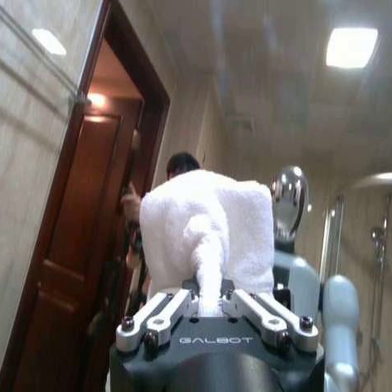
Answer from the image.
[request] What's the z-distance of the towel located at (205, 231) from the camera?
[A] 0.46 metres
[B] 0.18 metres
[C] 0.29 metres
[D] 0.12 metres
[reply] [B] 0.18 metres
[request] please estimate depth for the spot at (320, 163)
[A] 2.52 metres
[B] 4.47 metres
[reply] [A] 2.52 metres
[request] Say the depth of the spot at (292, 126).
[A] 4.59 metres
[B] 0.51 metres
[C] 2.20 metres
[D] 1.05 metres
[reply] [C] 2.20 metres
[request] What's the depth to the spot at (208, 140)?
[A] 2.09 metres
[B] 1.17 metres
[C] 3.72 metres
[reply] [A] 2.09 metres
[request] Is the distance from the camera to the spot at (298, 350) smaller than the distance from the camera to the spot at (274, 38)?
[A] No
[B] Yes
[reply] [B] Yes
[request] Is it more than 1.3 metres from the camera to the spot at (282, 243)?
[A] Yes
[B] No
[reply] [B] No
